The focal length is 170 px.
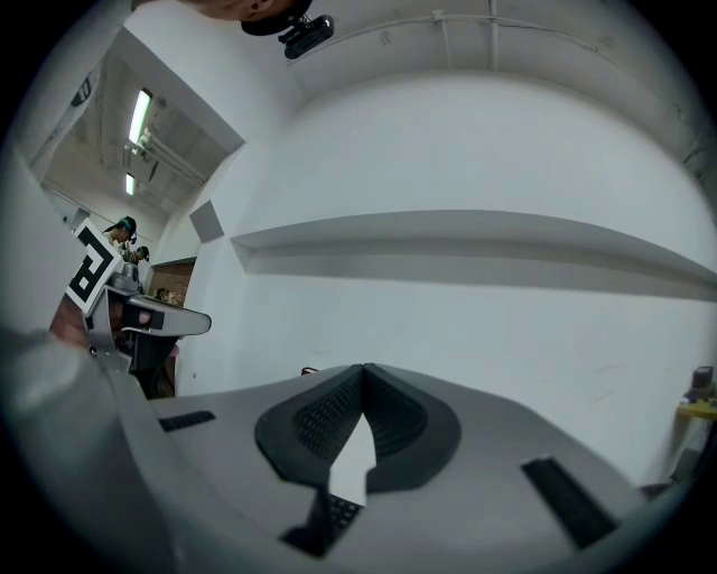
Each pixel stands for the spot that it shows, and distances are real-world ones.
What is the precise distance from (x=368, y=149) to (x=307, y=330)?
71.8 centimetres

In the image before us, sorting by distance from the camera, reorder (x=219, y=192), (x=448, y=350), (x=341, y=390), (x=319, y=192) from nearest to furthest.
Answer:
(x=341, y=390)
(x=448, y=350)
(x=319, y=192)
(x=219, y=192)

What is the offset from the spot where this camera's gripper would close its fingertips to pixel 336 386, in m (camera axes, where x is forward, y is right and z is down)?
(-0.028, -0.006, 0.000)

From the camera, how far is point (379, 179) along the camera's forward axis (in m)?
0.47

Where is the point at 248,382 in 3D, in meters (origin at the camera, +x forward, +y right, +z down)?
(0.630, -0.527, 0.465)

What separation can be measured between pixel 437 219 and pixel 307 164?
0.62 m

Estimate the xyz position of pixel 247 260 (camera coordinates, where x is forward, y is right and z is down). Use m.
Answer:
(0.822, -0.631, -0.119)

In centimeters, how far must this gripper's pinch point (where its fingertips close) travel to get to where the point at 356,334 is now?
44.1

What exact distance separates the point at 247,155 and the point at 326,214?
0.77m

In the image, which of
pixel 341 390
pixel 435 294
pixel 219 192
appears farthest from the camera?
pixel 219 192

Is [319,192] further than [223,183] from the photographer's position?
No

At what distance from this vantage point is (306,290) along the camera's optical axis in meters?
0.65

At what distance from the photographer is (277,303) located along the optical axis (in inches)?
27.04

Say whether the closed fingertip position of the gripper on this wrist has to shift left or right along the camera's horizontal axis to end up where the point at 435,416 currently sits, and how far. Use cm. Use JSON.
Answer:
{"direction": "right", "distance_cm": 3.4}

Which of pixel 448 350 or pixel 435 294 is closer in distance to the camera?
pixel 448 350

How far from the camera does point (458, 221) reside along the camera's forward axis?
397 mm

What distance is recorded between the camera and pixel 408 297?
0.51m

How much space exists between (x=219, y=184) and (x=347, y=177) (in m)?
0.69

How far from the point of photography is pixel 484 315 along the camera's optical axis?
0.41 m

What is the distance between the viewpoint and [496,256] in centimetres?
43.7

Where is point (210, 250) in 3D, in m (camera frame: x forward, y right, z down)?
(0.735, -0.830, -0.174)

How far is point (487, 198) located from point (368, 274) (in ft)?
1.37

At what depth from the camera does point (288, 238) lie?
0.66 meters

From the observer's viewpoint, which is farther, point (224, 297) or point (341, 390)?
point (224, 297)

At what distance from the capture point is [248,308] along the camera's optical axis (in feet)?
2.46

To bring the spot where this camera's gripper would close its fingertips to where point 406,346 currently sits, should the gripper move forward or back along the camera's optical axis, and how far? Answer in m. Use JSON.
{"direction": "forward", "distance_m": 0.363}

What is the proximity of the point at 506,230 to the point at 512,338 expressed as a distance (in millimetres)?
298
